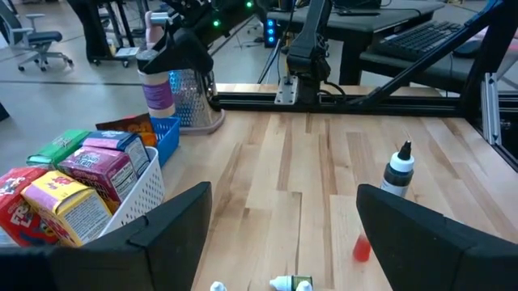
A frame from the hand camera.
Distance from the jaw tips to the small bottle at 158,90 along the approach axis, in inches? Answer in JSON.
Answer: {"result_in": 15.0}
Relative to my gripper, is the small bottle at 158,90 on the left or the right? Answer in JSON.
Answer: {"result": "left"}
